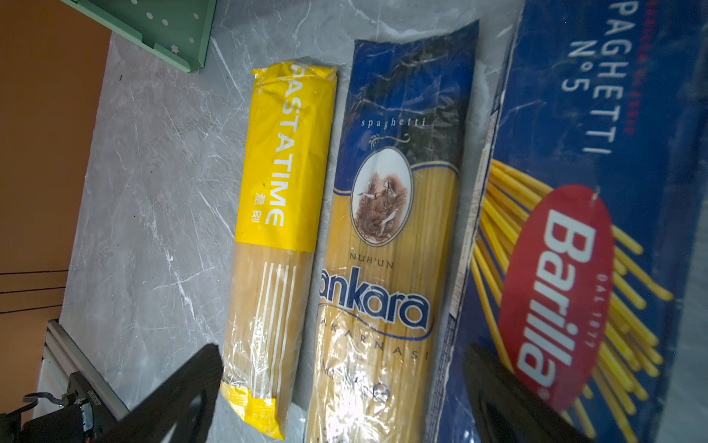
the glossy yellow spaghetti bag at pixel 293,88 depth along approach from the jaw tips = 161 mm.
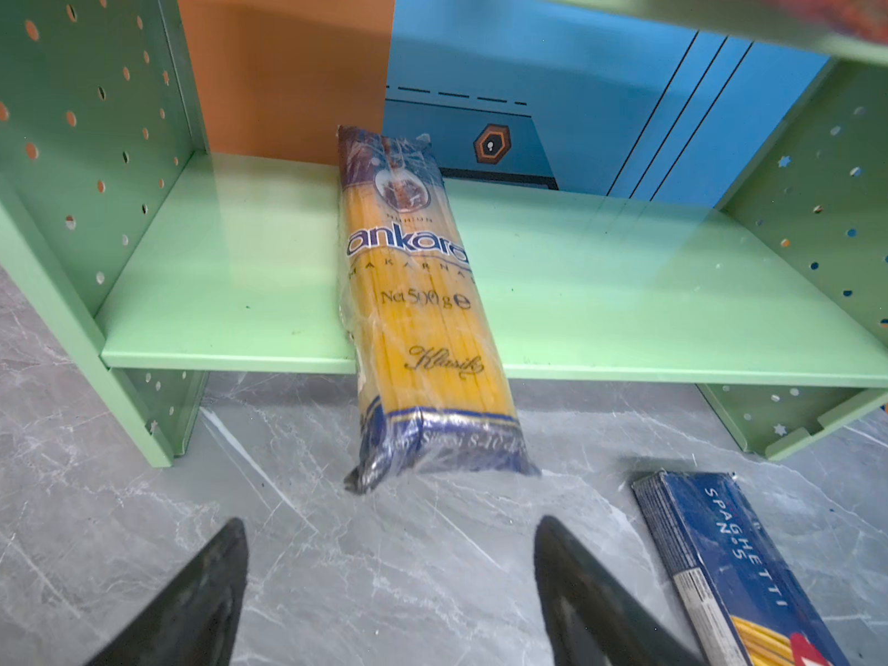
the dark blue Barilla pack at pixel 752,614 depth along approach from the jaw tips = 63 mm.
